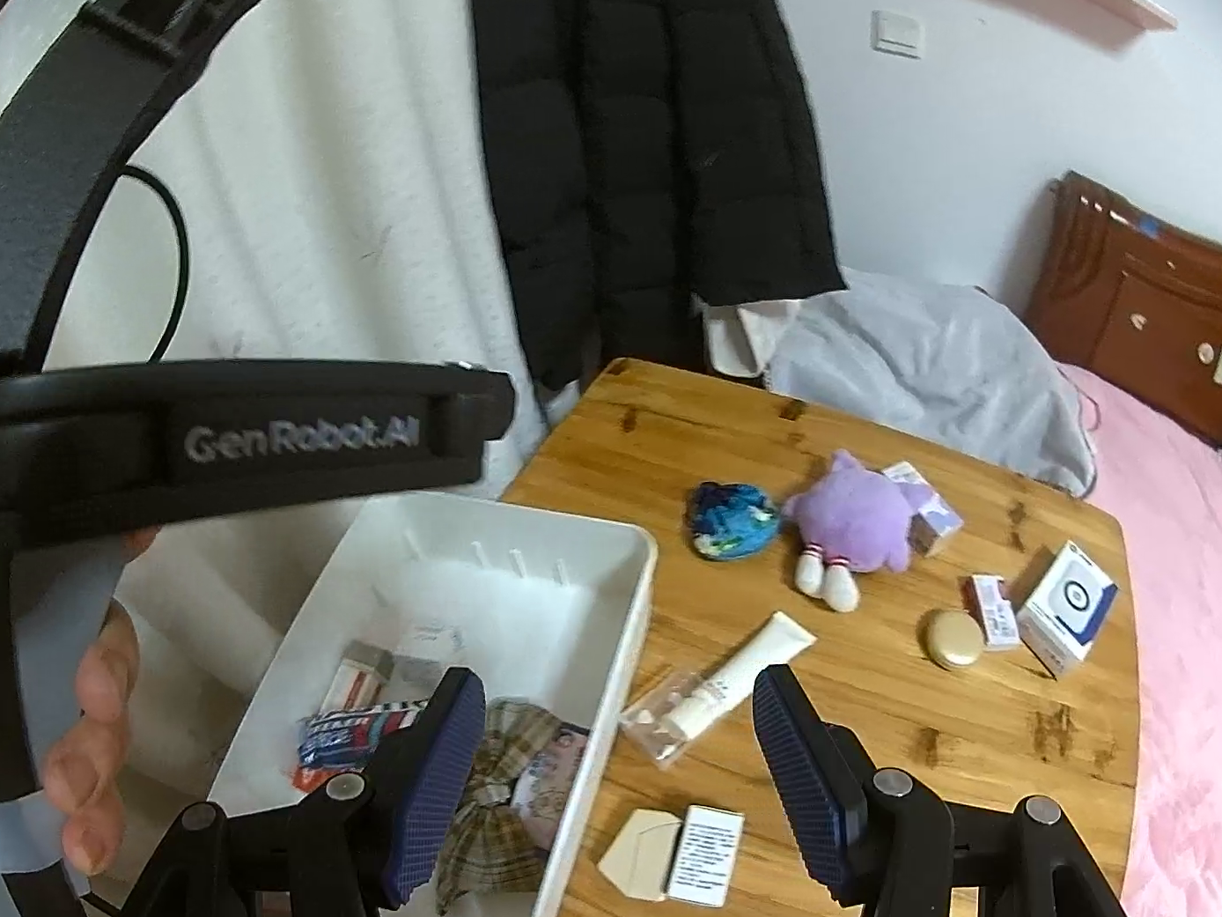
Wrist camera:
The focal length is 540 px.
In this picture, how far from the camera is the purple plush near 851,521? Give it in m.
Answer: I'd estimate 0.398 m.
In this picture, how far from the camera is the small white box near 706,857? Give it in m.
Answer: I'd estimate 0.279 m.
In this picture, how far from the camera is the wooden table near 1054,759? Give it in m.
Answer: I'd estimate 0.302 m.
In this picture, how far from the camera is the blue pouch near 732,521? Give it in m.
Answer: I'd estimate 0.434 m.
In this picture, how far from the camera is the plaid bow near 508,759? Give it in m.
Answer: I'd estimate 0.324 m.
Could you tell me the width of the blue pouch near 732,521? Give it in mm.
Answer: It measures about 80 mm.
